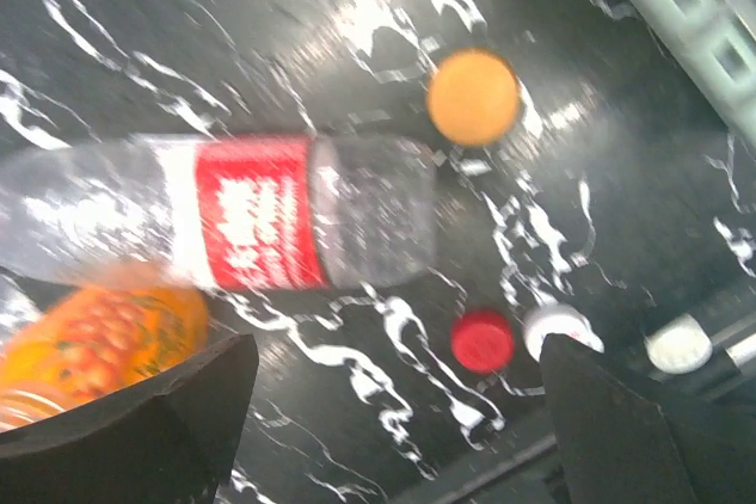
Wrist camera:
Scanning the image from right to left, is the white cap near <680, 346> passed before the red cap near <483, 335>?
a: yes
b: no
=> a
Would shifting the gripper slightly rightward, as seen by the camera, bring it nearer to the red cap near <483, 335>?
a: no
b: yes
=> b
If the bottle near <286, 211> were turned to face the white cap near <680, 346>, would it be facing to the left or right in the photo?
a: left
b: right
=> b
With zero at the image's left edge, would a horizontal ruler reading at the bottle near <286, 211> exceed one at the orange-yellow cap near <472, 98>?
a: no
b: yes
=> a
